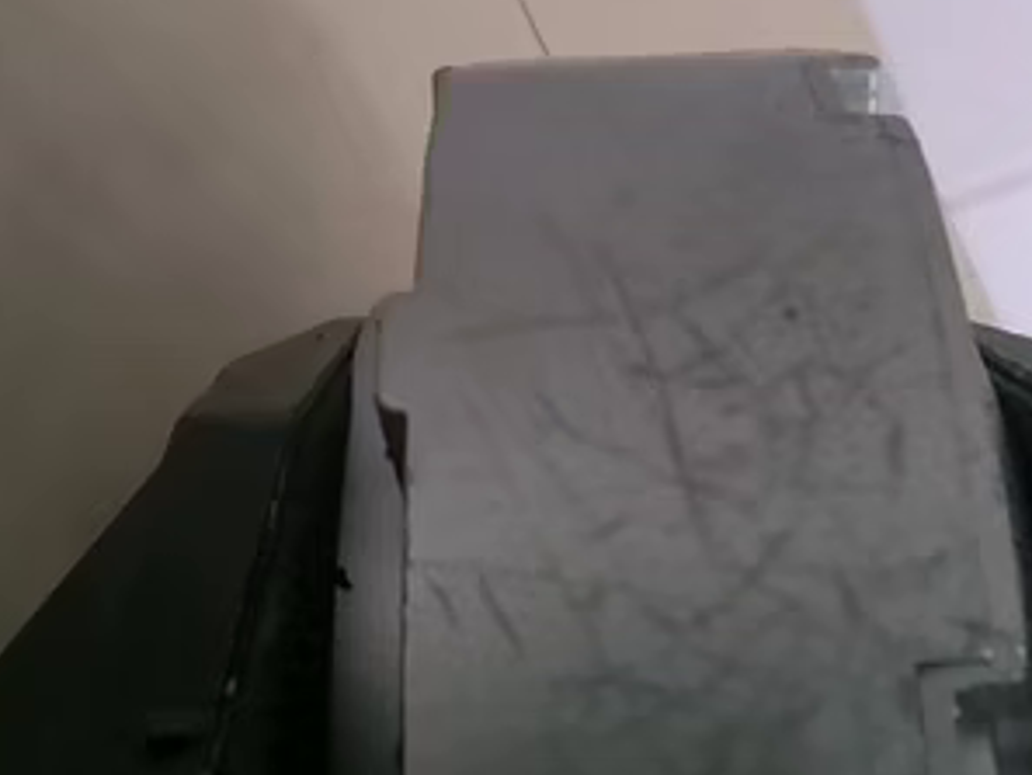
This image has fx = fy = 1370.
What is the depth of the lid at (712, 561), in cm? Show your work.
True size ≈ 3.0 cm
Edges: (403, 576), (1018, 548)
Apparent size = √((1018 − 403)² + (576 − 548)²) = 616 px
Distance from the camera = focal length × true size ÷ apparent size = 1370 × 3.0 ÷ 616 = 6.7 cm
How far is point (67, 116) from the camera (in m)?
0.130
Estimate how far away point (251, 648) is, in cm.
6.2
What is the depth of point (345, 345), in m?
0.091
